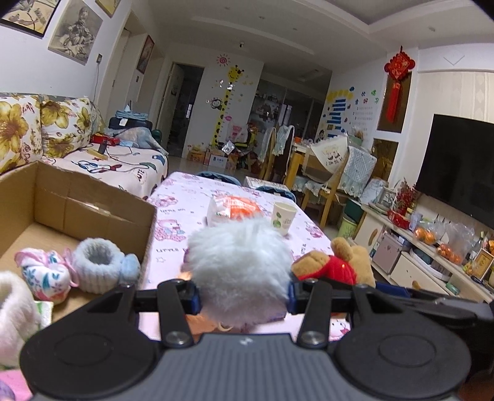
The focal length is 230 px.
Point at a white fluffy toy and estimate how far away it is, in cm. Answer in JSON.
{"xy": [239, 263], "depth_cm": 10.9}
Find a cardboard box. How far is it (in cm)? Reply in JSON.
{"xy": [52, 208], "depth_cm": 22.5}
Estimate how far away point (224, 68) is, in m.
3.271
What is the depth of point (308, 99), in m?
4.175
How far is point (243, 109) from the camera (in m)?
3.597
